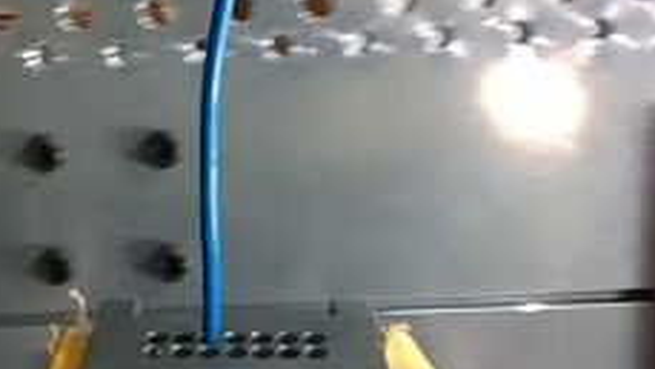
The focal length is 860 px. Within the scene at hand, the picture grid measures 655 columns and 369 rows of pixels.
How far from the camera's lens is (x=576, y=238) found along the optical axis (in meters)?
0.24

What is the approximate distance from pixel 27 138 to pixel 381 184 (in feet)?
0.30

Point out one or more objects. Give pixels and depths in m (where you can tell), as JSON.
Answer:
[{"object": "grey connector", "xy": [235, 358], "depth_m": 0.114}, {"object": "blue cable", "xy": [213, 118]}]

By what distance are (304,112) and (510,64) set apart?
5.3cm

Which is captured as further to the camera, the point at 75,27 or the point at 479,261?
the point at 479,261

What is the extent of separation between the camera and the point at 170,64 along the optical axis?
0.710 ft

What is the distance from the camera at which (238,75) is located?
0.719 feet

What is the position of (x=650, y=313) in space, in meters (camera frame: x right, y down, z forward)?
(0.086, 0.035, 0.242)

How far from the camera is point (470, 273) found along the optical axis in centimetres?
23.4

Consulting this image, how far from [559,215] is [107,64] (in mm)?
123

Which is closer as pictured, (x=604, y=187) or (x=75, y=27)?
(x=75, y=27)

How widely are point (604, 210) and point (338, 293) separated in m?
0.07

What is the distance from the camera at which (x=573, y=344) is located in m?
0.24

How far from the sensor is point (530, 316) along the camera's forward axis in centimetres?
23.8

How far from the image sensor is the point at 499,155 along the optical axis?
0.756 ft

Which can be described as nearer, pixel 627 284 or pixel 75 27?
pixel 75 27

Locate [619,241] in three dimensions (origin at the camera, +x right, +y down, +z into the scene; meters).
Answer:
(0.076, 0.015, 0.238)

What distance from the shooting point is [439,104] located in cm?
22.6
